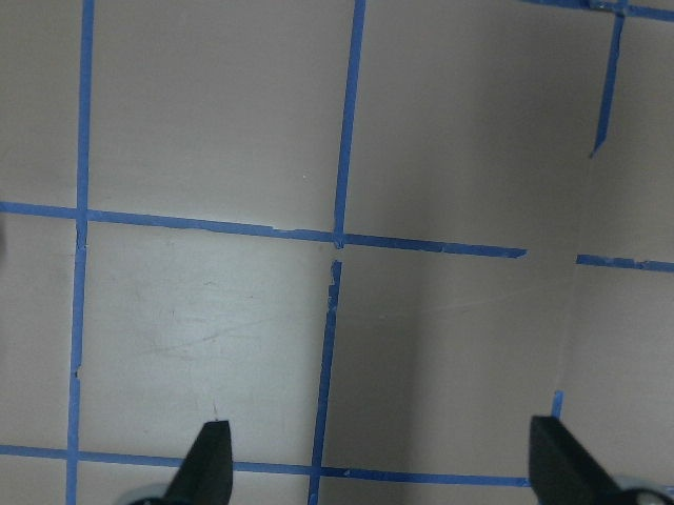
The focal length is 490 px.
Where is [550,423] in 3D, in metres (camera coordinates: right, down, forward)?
(0.059, 0.048, 0.137)

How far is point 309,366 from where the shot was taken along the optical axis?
483mm

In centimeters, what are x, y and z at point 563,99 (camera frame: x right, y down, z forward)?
(21.3, -14.8, 46.4)

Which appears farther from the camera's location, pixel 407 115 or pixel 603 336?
pixel 603 336

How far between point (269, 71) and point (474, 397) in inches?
14.77

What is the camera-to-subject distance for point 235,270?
468 mm

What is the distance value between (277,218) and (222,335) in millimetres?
126

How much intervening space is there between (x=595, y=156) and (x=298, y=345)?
0.34 m

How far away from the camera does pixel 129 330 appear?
0.47 m

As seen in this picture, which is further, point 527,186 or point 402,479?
point 402,479

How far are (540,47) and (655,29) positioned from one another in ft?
0.37

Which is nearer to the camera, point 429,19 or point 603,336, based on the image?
point 429,19

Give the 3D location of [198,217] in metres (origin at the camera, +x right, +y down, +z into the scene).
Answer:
(-0.133, -0.035, 0.460)

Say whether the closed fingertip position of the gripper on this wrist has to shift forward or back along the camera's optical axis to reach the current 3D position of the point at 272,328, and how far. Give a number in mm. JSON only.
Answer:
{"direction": "forward", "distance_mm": 316}

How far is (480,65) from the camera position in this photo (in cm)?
45.6

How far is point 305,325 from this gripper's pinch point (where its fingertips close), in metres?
0.32

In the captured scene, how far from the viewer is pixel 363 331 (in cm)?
48.1

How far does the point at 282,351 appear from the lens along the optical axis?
480 millimetres

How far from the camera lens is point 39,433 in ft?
1.57

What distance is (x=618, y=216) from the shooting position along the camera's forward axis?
480 mm

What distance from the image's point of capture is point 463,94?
0.46 meters

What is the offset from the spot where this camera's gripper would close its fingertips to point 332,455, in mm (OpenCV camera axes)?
(-20, 146, 335)

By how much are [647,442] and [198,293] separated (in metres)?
0.49

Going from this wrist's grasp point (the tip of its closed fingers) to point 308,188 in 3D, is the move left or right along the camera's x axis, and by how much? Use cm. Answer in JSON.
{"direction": "left", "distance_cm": 4.3}

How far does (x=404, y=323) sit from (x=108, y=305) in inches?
11.25
